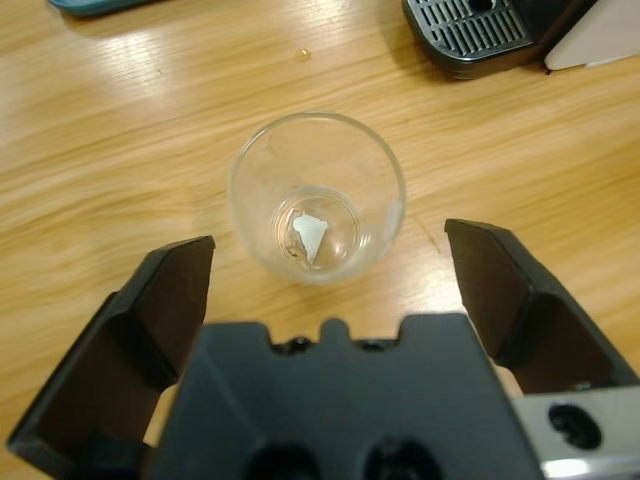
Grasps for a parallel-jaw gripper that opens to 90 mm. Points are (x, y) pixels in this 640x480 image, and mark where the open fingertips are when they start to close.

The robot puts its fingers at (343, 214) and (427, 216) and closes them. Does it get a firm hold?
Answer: Yes

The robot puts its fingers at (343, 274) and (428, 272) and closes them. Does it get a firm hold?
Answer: No

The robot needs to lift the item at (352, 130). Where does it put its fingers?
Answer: [[317, 196], [336, 106]]

